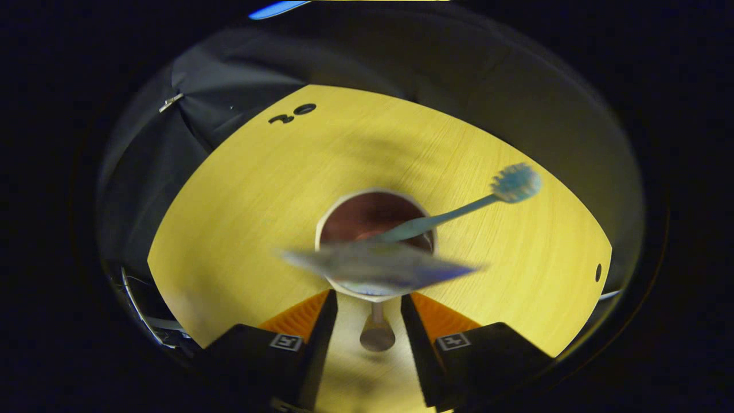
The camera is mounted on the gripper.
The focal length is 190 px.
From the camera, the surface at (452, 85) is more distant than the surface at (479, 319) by 2.4 inches.
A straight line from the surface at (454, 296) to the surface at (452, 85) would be 14.6 inches long.
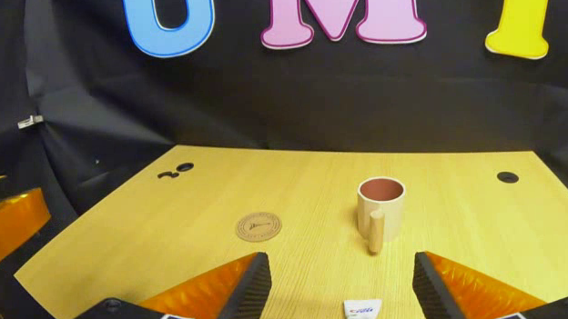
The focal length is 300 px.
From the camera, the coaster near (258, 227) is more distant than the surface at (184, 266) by 3.6 inches.
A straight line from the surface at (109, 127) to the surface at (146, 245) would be 22.7 inches long.
